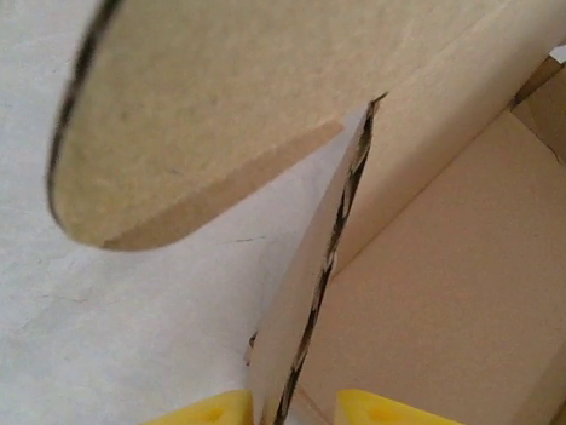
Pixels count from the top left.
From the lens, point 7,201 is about twenty-five centimetres away.
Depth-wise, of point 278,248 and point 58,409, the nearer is point 58,409.
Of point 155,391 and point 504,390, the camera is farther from point 504,390.
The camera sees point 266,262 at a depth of twenty-seven centimetres.
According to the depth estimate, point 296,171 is thirty centimetres from the camera.
